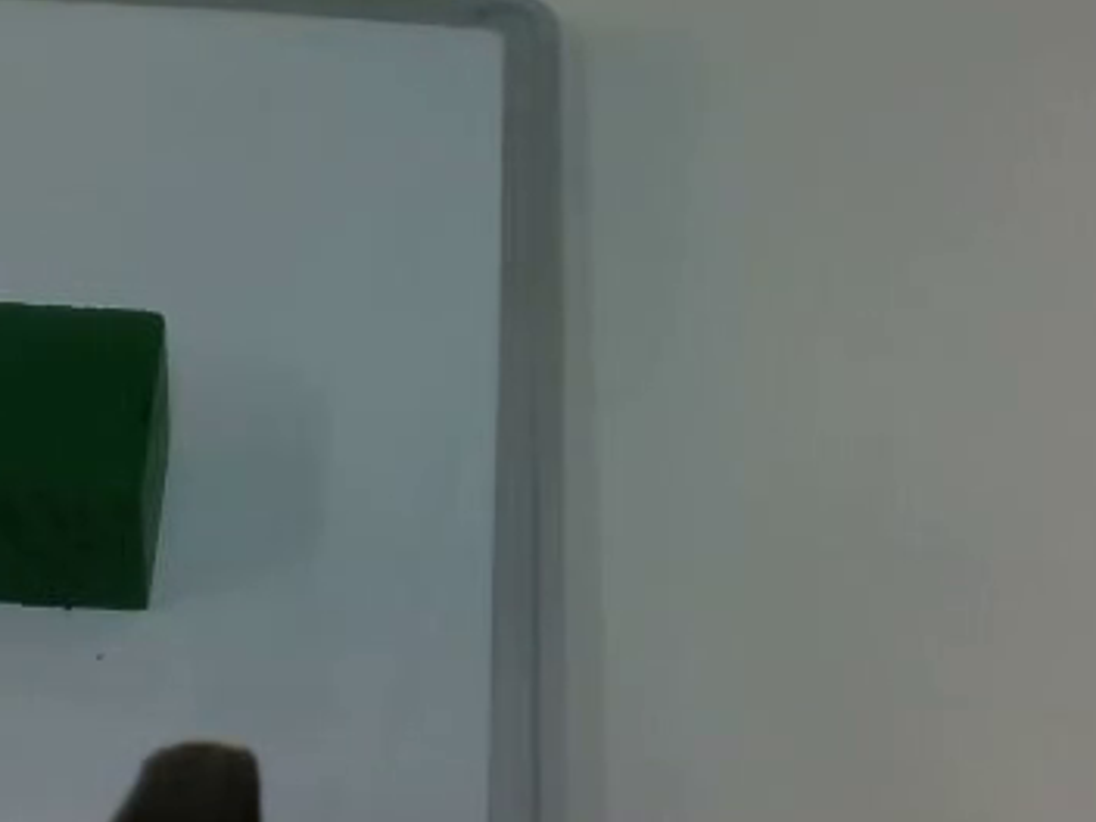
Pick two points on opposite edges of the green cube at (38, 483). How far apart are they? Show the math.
True size ≈ 6.9 cm
Opposite edges: (31, 606), (49, 305)
Apparent size = √((49 - 31)² + (606 - 305)²) = 302 px
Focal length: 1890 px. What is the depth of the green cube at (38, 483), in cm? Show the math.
Depth = focal length × true size / apparent size = 1890 × 6.9 / 302 = 43.2 cm
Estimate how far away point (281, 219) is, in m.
0.517
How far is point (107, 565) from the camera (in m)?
0.418
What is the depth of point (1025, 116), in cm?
55.5
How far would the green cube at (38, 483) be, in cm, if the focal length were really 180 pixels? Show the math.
Depth = focal length × true size / apparent size = 180 × 6.9 / 302 = 4.1 cm
